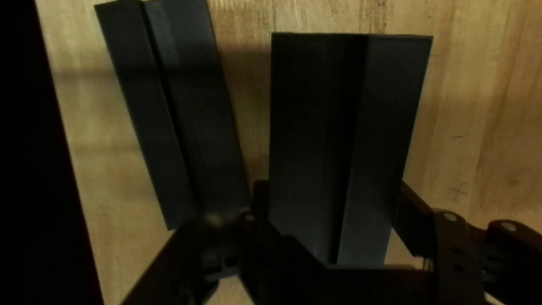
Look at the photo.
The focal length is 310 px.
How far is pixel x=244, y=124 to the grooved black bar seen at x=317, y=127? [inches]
Straight line: 3.8 inches.
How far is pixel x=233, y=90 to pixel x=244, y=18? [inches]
Straight line: 1.8 inches.
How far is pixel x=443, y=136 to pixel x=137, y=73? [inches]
Straight line: 8.5 inches.
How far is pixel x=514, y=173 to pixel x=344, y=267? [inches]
Straight line: 8.9 inches.
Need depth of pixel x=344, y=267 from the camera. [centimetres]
9.3 centimetres.
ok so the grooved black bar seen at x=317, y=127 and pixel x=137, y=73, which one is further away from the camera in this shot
That would be pixel x=137, y=73.
